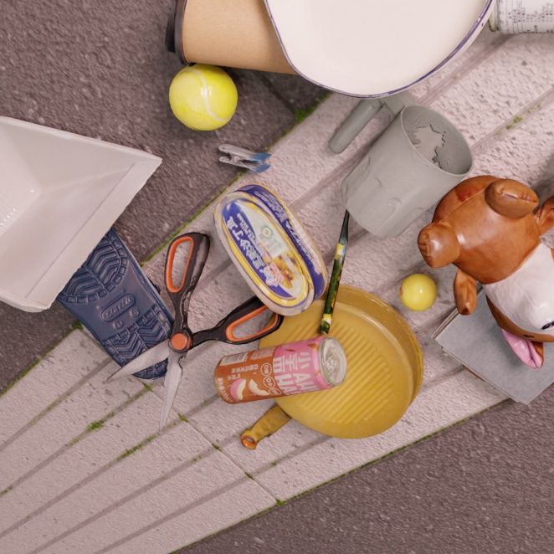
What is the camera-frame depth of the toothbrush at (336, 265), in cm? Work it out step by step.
Edge pixels: (348, 213), (323, 334)
Physical span across the line of sight: about 13.0 cm
Span in pixels = sqrt((348 - 323)^2 + (334 - 213)^2) = 124 px
Focal length: about 770 px
Distance = focal length * physical span / span in pixels = 770 * 13.0 / 124 = 80.7 cm
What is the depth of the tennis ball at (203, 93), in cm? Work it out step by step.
Edge pixels: (168, 97), (238, 97)
Physical span across the line of sight: about 6.8 cm
Span in pixels = 238 - 168 = 70 px
Distance = focal length * physical span / span in pixels = 770 * 6.8 / 70 = 74.8 cm
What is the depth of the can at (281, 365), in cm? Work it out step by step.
Edge pixels: (214, 382), (346, 359)
Physical span across the line of sight: about 15.0 cm
Span in pixels = sqrt((346 - 214)^2 + (382 - 359)^2) = 134 px
Distance = focal length * physical span / span in pixels = 770 * 15.0 / 134 = 86.2 cm
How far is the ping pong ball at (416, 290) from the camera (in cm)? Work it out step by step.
Edge pixels: (399, 292), (437, 292)
Physical span across the line of sight: about 4.1 cm
Span in pixels = 437 - 399 = 38 px
Distance = focal length * physical span / span in pixels = 770 * 4.1 / 38 = 83.1 cm
